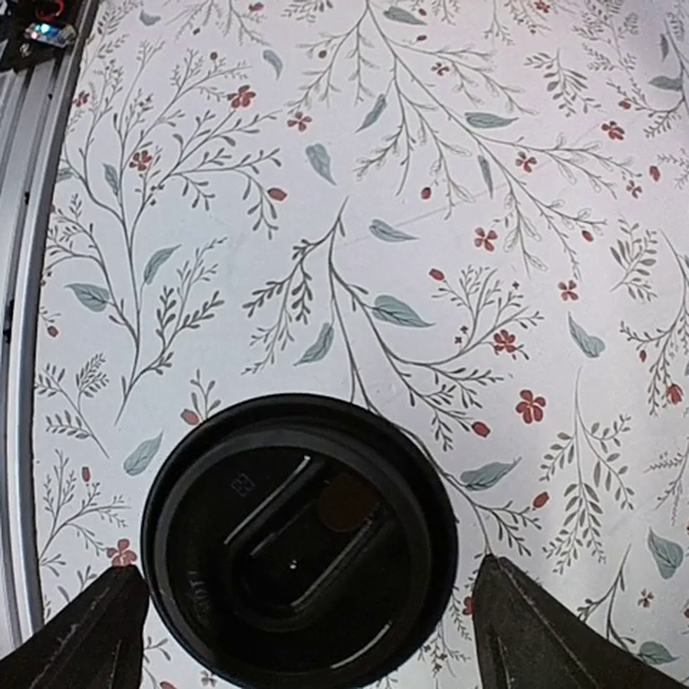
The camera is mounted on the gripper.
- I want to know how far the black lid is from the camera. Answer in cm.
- 11.7 centimetres.
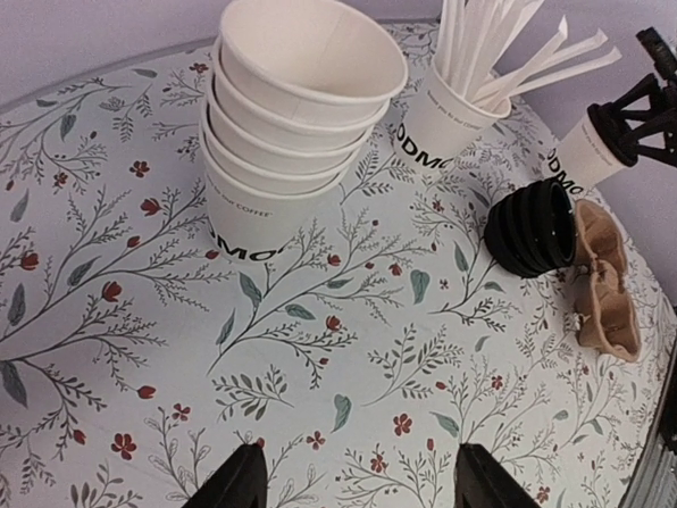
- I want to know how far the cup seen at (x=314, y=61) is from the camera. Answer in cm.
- 18.6 centimetres.
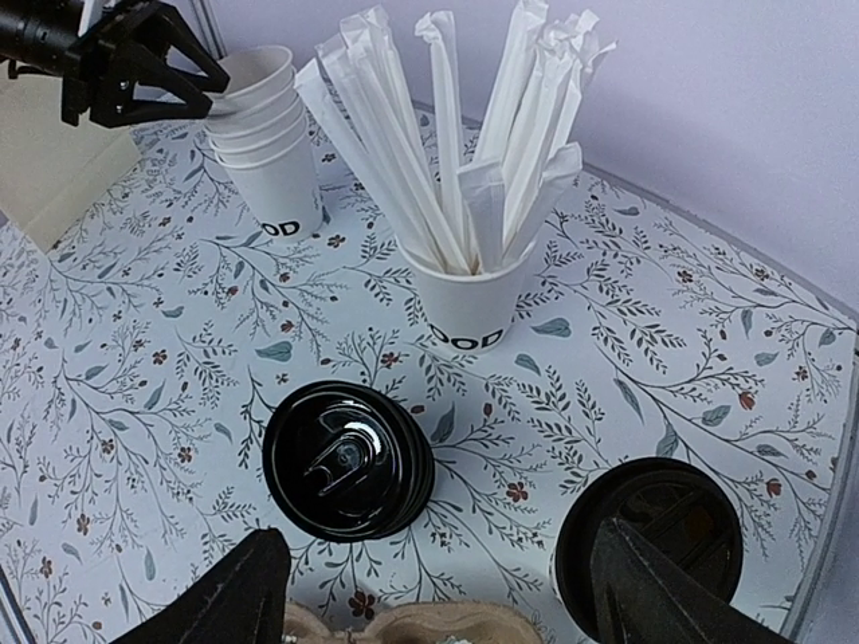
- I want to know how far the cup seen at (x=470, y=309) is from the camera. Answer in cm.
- 28.2 centimetres.
